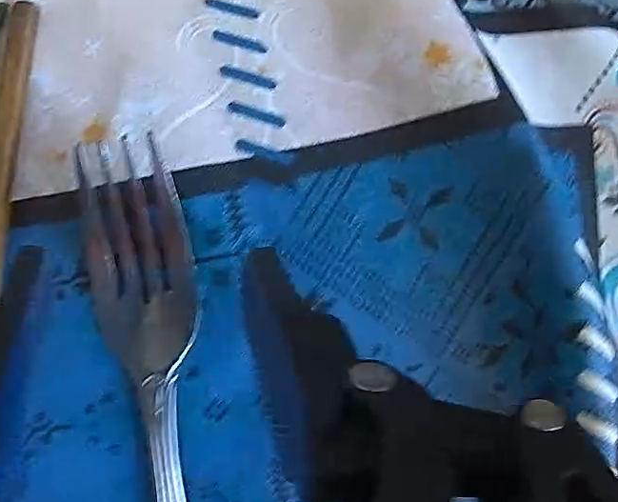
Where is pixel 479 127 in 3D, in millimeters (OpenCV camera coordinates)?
(43, -28, 140)

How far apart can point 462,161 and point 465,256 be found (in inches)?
0.93

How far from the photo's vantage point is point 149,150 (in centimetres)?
14.2

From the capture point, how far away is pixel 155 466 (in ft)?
0.449

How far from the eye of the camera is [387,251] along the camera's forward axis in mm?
147

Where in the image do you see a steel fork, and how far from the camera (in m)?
(149, 302), 0.139 m

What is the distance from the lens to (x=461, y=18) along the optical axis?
0.143 meters

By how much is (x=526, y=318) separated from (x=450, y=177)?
4.1cm

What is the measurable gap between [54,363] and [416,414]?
0.312 feet

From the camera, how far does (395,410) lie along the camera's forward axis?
84 mm

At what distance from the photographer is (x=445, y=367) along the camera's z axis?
0.485ft

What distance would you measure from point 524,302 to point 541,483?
75mm

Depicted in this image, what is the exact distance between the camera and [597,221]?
15.4 cm

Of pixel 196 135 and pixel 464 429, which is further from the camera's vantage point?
pixel 196 135

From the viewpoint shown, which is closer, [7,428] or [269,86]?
[7,428]

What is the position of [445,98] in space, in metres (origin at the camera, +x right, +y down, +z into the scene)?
(0.035, -0.036, 0.142)

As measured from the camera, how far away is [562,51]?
15.0cm
